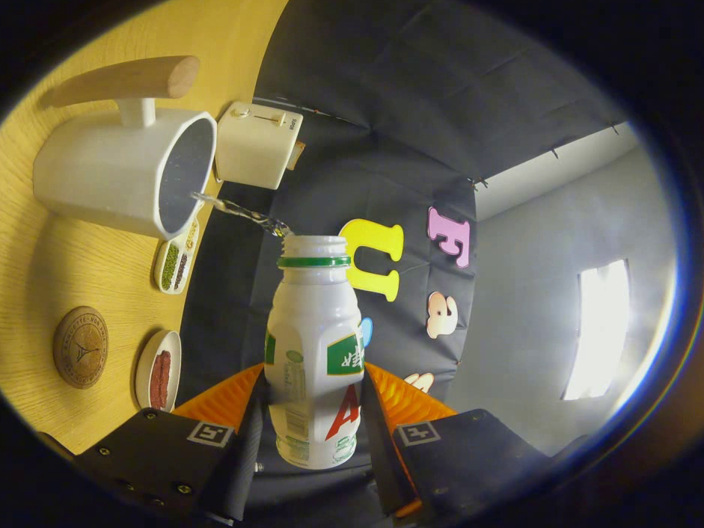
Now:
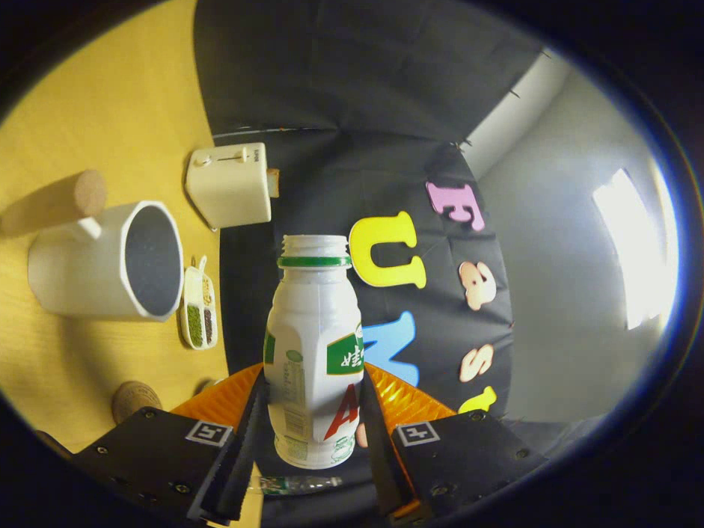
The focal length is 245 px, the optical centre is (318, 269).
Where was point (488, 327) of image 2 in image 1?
[436, 358]
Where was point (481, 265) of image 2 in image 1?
[450, 299]
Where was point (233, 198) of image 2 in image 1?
[252, 156]
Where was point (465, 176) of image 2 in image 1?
[468, 214]
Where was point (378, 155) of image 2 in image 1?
[398, 166]
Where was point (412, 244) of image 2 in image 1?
[396, 258]
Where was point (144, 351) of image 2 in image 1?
[112, 276]
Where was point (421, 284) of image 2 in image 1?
[391, 298]
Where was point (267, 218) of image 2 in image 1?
[274, 186]
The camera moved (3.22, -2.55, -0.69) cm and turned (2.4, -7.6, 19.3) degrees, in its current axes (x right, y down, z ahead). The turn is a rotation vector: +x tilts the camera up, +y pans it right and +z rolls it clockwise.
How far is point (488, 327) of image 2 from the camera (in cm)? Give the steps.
Same point in image 1: (436, 358)
Lens distortion: too large to triangulate
Depth: about 93.9 cm
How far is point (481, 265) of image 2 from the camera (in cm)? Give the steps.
Same point in image 1: (450, 299)
Lens distortion: too large to triangulate
Depth: about 103.6 cm
